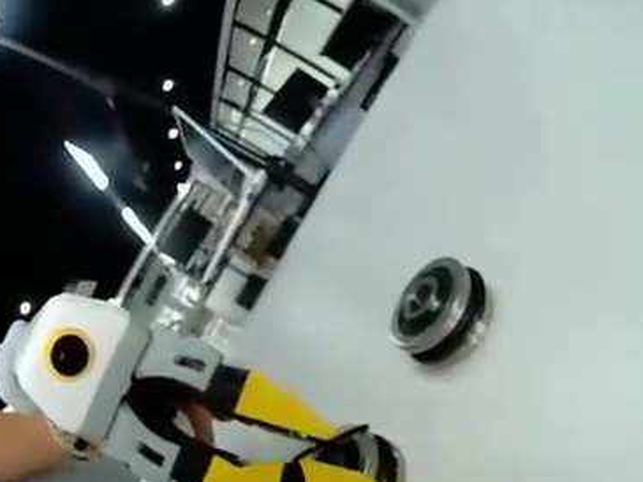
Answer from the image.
(1) In this picture, how far from the camera is point (305,342) in cm? A rough figure will do.
Solution: 30 centimeters
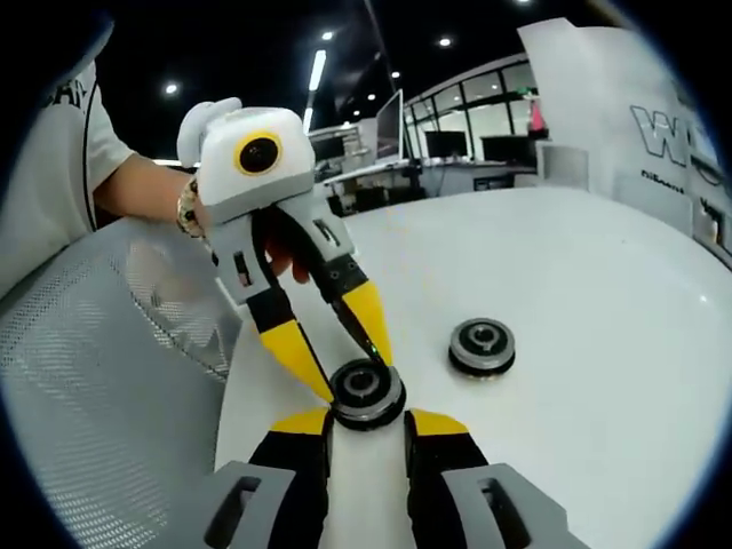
(2) In this picture, how far from the camera is point (309,269) in cm? A rough figure will do.
Solution: 15 centimeters
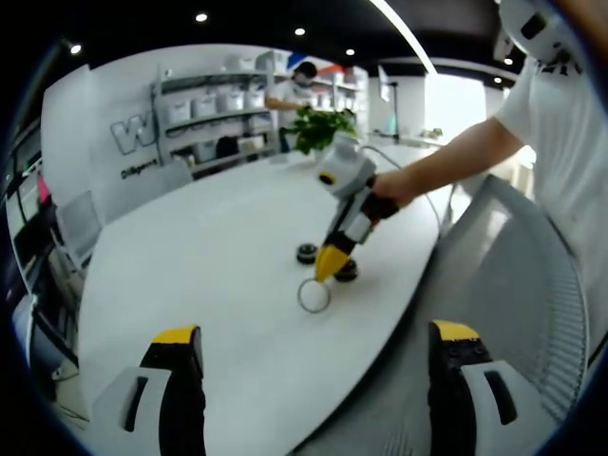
(3) In this picture, how far from the camera is point (190,143) in cm? A rough figure will do.
Solution: 212 centimeters
